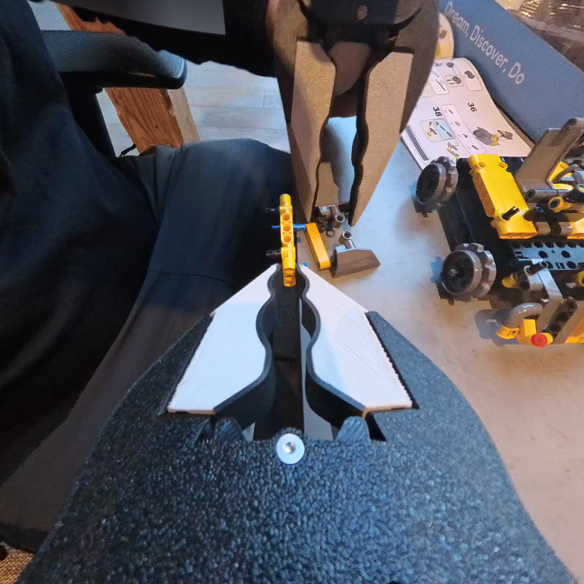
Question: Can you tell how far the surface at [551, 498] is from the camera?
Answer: 13.7 centimetres.

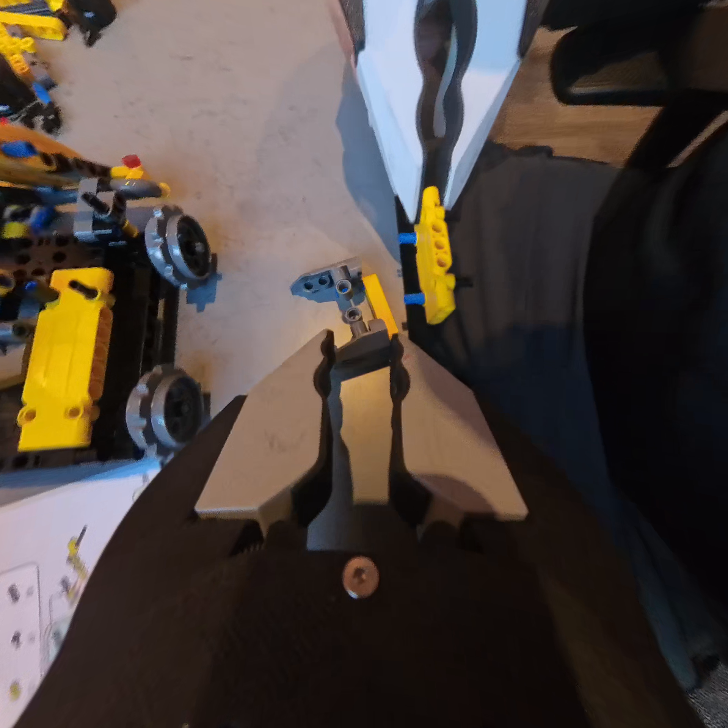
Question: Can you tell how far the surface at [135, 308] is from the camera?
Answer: 14.2 centimetres.

